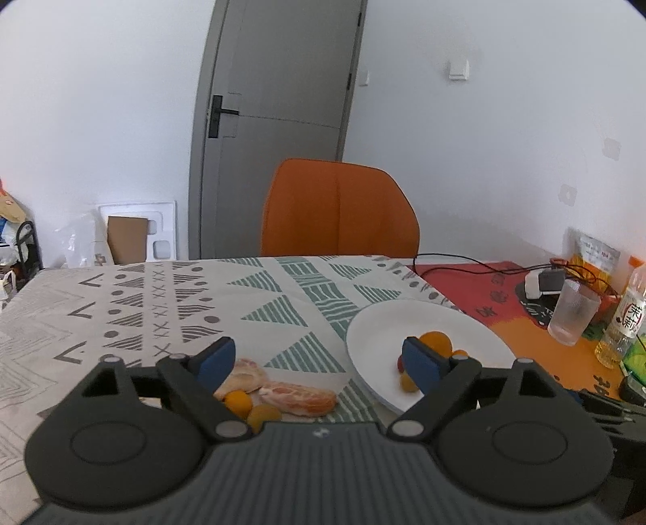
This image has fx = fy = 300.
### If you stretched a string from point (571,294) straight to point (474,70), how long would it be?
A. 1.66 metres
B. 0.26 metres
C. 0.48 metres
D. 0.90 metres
D.

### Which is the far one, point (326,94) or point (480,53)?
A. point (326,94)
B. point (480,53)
A.

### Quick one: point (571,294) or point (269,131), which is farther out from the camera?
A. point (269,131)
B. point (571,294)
A.

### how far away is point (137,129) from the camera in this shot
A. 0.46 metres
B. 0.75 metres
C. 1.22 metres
C.

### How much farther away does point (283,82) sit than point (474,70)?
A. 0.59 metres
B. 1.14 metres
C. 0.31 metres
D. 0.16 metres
A.

